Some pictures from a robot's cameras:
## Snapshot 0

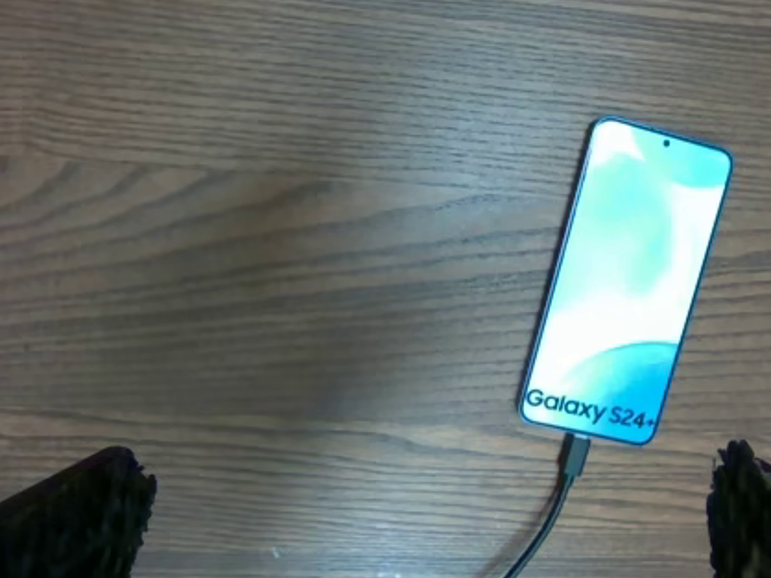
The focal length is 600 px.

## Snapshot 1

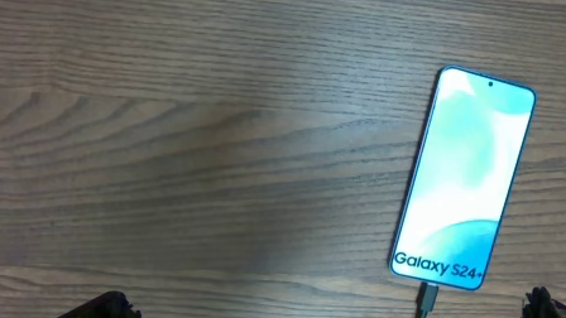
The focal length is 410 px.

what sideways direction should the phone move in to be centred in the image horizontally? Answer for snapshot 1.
left
